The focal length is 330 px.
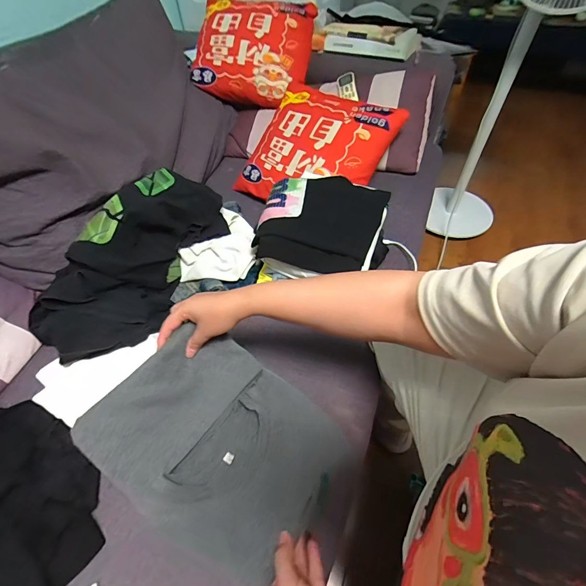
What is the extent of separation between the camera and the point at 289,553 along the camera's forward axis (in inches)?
14.53

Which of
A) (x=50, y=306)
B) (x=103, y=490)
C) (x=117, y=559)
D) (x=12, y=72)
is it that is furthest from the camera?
(x=12, y=72)

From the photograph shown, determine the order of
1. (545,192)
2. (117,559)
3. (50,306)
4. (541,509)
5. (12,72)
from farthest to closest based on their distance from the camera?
(545,192), (12,72), (50,306), (117,559), (541,509)

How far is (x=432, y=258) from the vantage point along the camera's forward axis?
1.373m

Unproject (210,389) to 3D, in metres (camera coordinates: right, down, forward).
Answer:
(-0.130, 0.152, 0.526)

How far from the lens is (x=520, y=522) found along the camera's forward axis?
0.753 ft

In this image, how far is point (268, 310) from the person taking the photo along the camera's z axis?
45.9 centimetres

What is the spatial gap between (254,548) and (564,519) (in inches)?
12.41

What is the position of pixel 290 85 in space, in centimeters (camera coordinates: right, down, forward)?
(-0.7, -59.0, 94.2)

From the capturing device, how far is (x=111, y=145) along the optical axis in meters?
0.765

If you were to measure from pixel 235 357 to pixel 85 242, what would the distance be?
0.372 metres

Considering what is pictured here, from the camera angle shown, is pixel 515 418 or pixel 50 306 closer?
pixel 515 418

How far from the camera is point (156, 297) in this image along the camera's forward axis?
0.725 meters

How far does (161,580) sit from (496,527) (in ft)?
1.441

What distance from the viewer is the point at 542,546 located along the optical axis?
212 millimetres

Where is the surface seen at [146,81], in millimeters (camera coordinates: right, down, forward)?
(-386, -558, 874)

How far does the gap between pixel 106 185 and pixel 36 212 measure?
0.149 metres

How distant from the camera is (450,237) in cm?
137.4

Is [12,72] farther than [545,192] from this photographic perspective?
No

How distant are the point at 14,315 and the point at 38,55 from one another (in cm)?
56.8

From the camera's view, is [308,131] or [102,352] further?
[308,131]

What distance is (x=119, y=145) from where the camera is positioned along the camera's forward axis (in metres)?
0.785

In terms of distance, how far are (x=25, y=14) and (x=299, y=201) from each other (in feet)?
5.266
